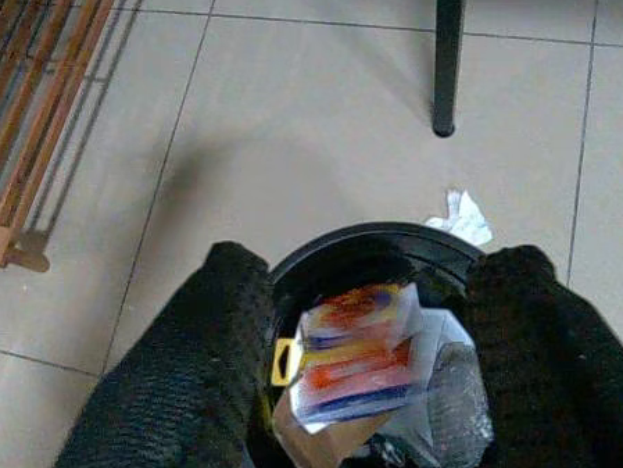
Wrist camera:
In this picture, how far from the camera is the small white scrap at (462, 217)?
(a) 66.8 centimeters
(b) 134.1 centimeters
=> a
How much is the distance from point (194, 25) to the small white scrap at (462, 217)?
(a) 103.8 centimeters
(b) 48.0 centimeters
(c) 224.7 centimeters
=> b
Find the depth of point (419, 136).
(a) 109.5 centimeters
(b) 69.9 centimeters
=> b
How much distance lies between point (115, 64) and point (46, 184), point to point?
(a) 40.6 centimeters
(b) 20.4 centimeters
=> b
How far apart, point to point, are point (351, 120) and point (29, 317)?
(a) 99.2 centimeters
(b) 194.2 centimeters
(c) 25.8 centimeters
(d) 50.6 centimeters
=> d
